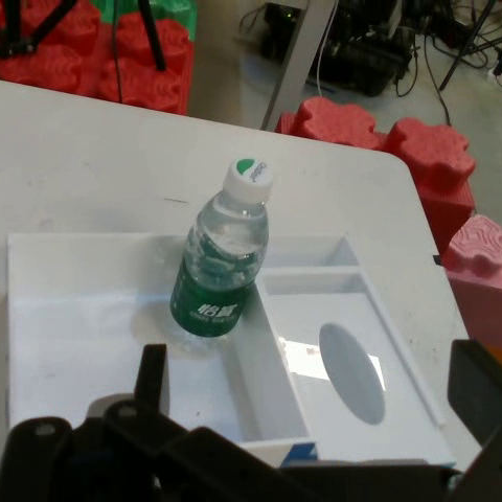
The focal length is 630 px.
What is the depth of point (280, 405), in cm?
46.2
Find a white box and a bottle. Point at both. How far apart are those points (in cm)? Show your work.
White box: pixel (64, 324), depth ≈ 54.1 cm
Bottle: pixel (221, 268), depth ≈ 45.8 cm
Offset in the image plane ≈ 13.9 cm
Depth offset = 54.1 - 45.8 = 8.3 cm
Total distance = √(offset in the image plane² + depth offset²) = √(13.9² + 8.3²) = 16.2 cm
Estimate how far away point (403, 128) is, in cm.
96.5
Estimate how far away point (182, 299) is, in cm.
50.1
